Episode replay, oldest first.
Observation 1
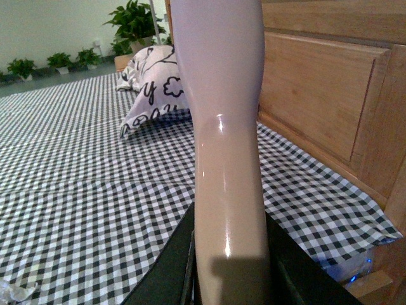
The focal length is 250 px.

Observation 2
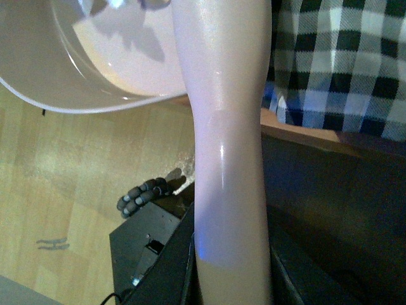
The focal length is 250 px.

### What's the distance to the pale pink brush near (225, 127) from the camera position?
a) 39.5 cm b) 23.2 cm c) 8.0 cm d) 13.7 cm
c

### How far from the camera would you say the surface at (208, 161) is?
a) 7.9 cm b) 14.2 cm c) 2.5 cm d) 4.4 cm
a

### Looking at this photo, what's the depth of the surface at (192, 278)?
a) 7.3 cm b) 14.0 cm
a

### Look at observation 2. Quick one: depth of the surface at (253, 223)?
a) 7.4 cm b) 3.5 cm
a

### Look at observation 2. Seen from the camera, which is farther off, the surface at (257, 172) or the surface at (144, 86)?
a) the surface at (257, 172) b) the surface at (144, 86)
b

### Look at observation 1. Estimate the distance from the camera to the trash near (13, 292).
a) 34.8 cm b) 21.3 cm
a

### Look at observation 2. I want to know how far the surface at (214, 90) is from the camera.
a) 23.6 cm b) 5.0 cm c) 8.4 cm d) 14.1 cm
c

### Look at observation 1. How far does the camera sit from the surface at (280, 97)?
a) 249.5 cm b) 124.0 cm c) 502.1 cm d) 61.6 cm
d

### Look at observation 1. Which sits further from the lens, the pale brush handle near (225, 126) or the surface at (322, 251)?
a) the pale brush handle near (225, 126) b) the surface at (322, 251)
b

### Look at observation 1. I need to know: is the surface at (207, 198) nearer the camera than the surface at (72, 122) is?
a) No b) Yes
b

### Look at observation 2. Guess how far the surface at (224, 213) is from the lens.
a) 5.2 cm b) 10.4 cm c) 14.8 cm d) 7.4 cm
d

